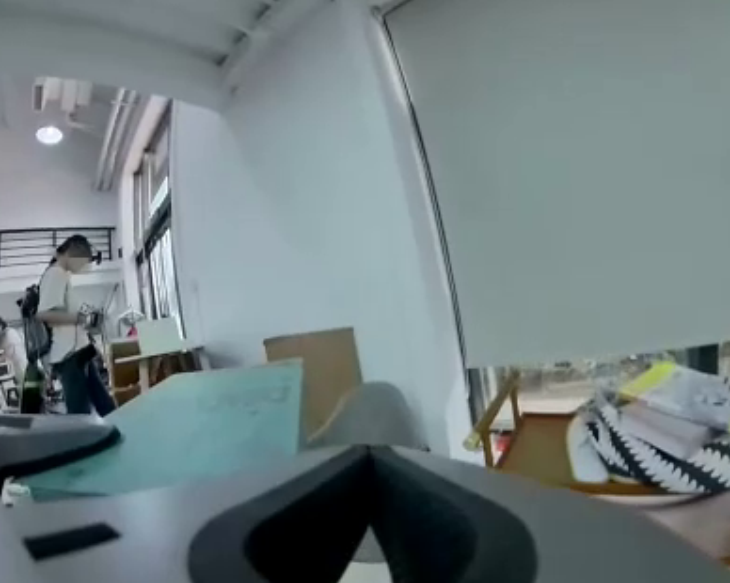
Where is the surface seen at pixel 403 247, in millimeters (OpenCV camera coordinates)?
(134, -155, 983)

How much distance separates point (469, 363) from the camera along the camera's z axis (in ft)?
3.56

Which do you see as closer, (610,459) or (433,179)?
(610,459)

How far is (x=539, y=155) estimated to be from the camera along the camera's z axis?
2.837 ft

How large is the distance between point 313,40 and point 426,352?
1628mm

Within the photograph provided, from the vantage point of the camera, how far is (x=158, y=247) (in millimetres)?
3932

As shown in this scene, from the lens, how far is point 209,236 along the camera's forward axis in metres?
1.97

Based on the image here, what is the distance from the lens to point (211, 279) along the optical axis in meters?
1.98

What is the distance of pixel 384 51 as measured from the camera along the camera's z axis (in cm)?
110.6

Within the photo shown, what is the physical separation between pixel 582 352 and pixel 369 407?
0.80 metres

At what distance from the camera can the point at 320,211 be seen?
124.7 centimetres

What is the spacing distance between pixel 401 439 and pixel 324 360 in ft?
1.61

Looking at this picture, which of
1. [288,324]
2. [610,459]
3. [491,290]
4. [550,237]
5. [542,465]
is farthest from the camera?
[288,324]

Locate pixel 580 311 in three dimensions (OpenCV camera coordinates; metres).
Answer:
(0.731, 0.061, 0.831)

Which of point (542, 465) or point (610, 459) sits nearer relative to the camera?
point (610, 459)

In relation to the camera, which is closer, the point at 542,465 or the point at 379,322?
the point at 542,465

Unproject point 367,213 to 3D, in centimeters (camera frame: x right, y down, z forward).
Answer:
(1.1, -30.6, 109.7)

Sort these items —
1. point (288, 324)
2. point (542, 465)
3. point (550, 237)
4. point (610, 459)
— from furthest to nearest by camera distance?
point (288, 324)
point (550, 237)
point (542, 465)
point (610, 459)

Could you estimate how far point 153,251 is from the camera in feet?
13.56

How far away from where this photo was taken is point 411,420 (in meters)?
0.96

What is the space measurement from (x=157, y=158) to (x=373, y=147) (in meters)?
5.33

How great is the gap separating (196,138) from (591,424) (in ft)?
9.87

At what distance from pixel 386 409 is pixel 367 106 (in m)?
1.19
